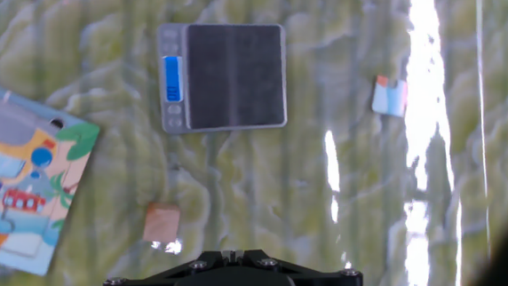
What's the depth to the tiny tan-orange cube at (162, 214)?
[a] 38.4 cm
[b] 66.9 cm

[a] 38.4 cm

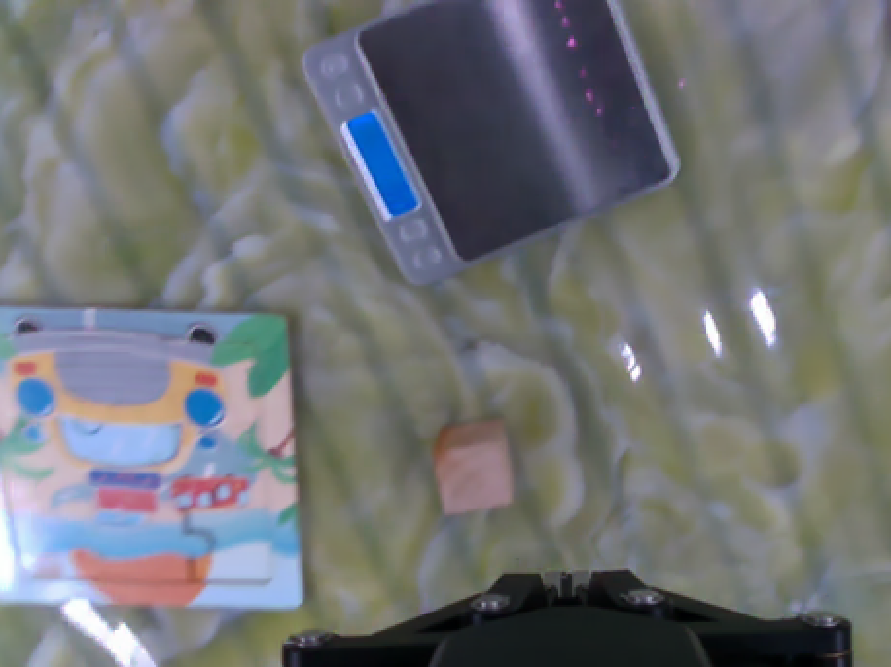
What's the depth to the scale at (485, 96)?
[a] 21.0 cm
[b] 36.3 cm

[b] 36.3 cm

